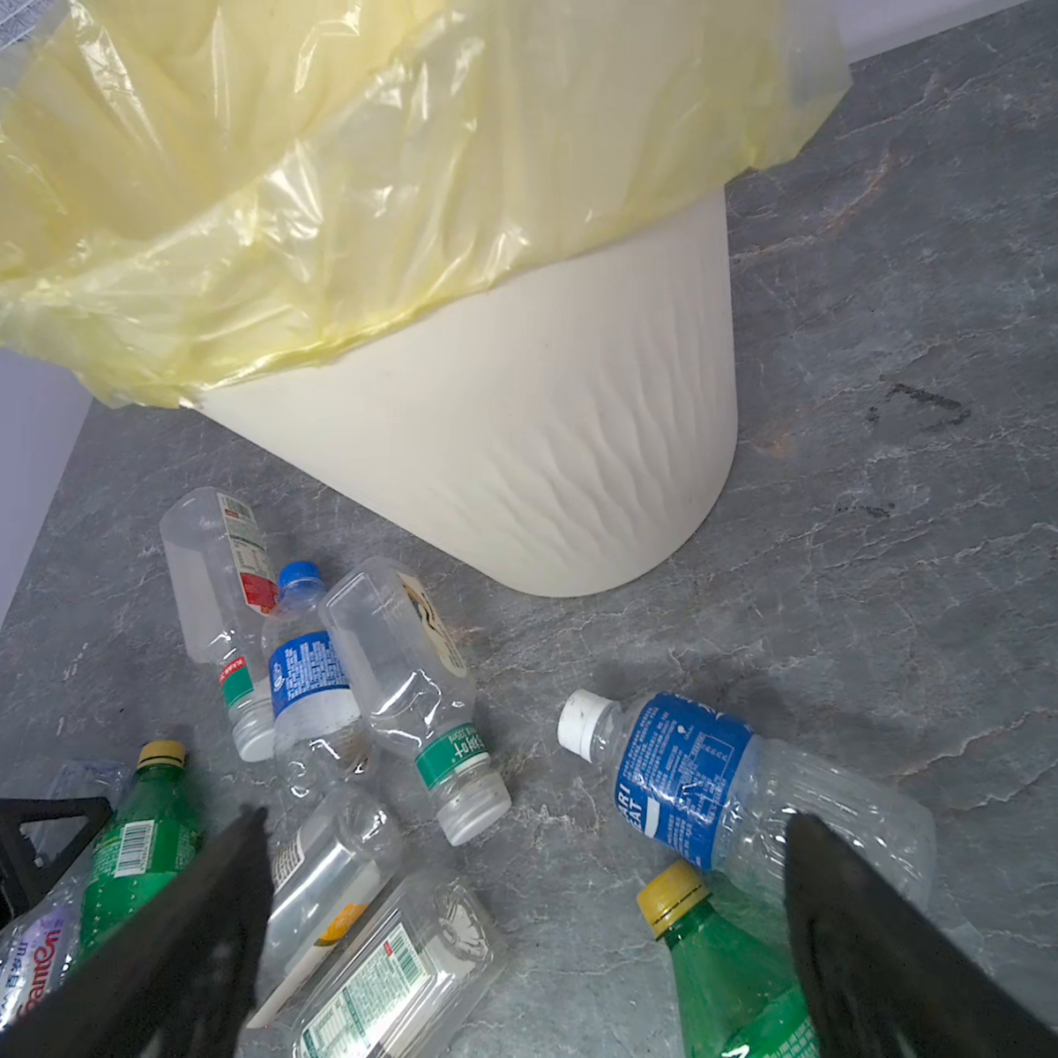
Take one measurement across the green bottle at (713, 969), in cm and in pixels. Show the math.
Actual span ≈ 4.3 cm
Edges: (676, 981), (776, 951)
Apparent span = √((776 − 676)² + (981 − 951)²) = 104 px
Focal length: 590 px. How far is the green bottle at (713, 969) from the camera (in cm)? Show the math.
Depth = focal length × actual span / apparent span = 590 × 4.3 / 104 = 24.4 cm
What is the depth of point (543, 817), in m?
0.341
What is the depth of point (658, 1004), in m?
0.286
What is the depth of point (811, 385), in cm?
37.2
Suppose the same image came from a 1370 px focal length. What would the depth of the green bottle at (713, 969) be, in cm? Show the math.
Depth = focal length × actual span / apparent span = 1370 × 4.3 / 104 = 56.6 cm
